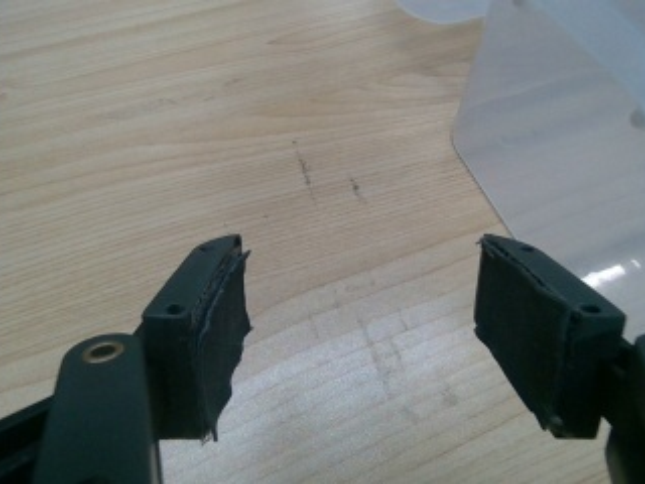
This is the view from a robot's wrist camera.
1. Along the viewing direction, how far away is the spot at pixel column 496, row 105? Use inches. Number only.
7.2
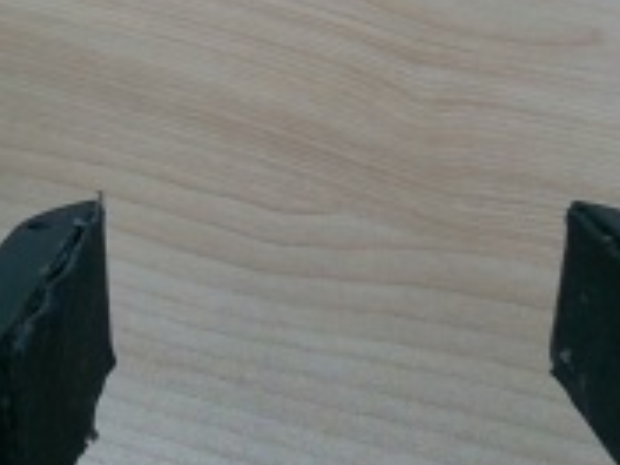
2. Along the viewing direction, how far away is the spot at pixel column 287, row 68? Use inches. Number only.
8.9
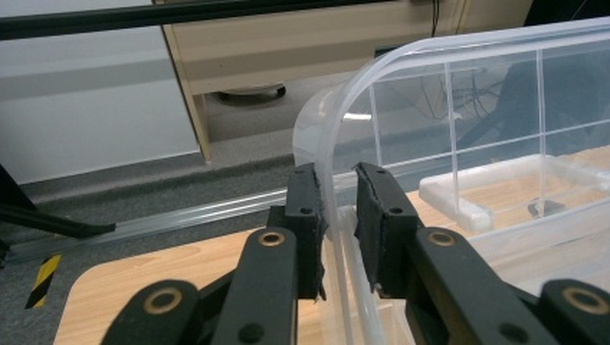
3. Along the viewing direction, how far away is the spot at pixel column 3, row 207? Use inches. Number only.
36.6
